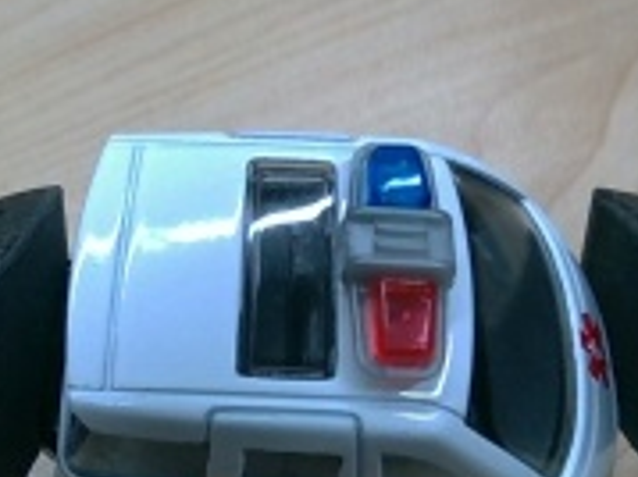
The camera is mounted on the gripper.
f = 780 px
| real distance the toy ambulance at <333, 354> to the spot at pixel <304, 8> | 12.7 cm |
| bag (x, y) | Not in view |
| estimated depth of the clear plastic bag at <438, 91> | Not in the image |
